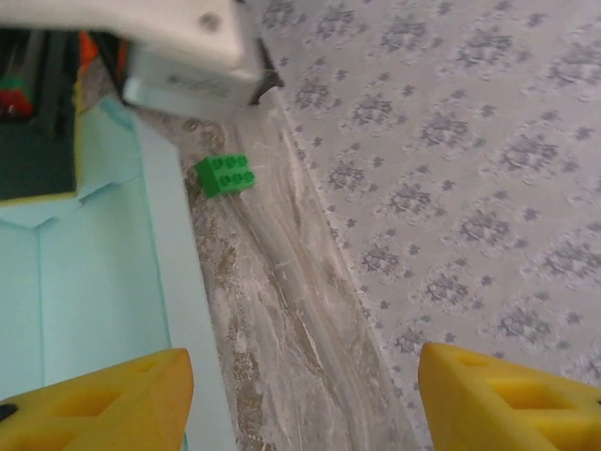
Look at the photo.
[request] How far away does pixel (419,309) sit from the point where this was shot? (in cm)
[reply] It's about 45.2cm away.
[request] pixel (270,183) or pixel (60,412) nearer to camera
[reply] Should be pixel (60,412).
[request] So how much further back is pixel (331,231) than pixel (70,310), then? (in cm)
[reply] It's 28.9cm farther away.
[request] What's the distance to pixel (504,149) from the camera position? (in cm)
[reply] The depth is 36.9cm.
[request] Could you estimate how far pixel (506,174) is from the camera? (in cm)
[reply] Maybe 37.2cm.
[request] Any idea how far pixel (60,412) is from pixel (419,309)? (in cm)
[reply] 43.4cm
